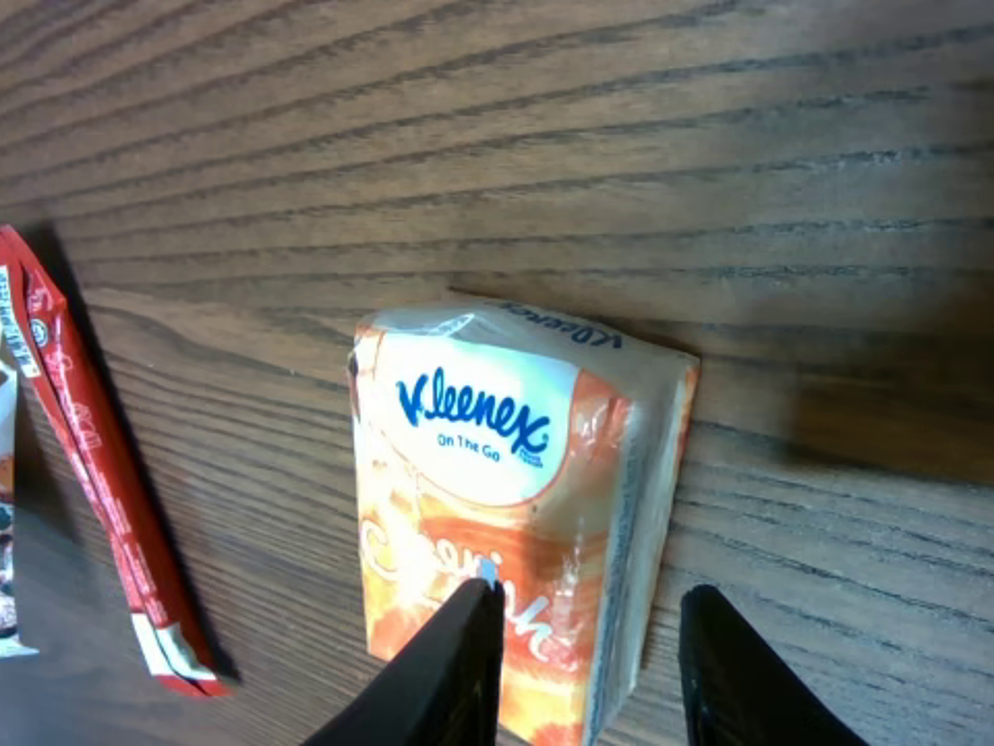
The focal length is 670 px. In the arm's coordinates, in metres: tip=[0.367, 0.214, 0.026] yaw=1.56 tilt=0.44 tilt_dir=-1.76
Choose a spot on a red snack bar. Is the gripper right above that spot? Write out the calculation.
Red snack bar: at (61, 376)
Going straight down, the gripper lands at: (626, 572)
Gap right in the image: about -0.180 m
Gap up in the image: about -0.002 m
Image right, in the arm's axes = (cos(yaw), sin(yaw)) = (cos(1.56), sin(1.56)) = (0.011, 1.000)
Image up, in the arm's axes = (-sin(yaw), cos(yaw)) = (-1.000, 0.011)
Move = gap right * image right + gap up * image up = -0.180 * (0.011, 1.000) + (-0.002) * (-1.000, 0.011) = (0.000, -0.180) m
Goal = tip + move = (0.367, 0.214) + (0.000, -0.180) = (0.367, 0.034) m
Distance to move = sqrt(0.000^2 + (-0.180)^2) = 0.180 m
Lined up (within 0.02 m)? 0.180 >= 0.02, so no
